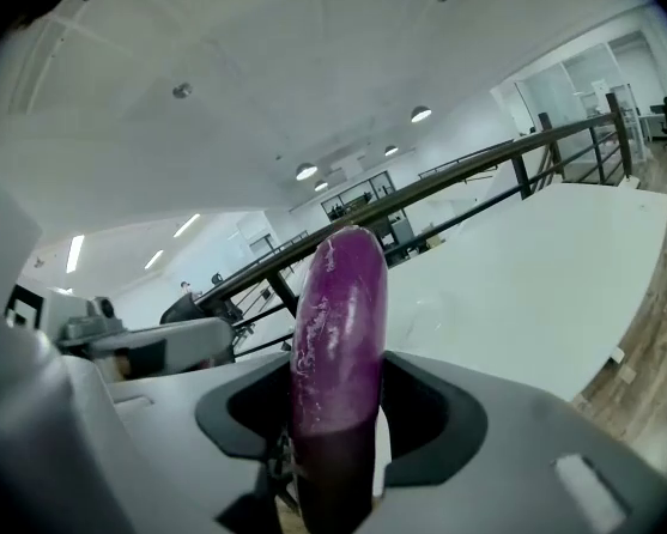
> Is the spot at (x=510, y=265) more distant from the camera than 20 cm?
yes
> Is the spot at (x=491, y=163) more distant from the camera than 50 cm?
yes
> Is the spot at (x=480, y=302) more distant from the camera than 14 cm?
yes
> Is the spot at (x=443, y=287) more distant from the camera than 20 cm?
yes
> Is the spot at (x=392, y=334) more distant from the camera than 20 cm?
yes
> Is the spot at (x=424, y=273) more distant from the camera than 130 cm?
no
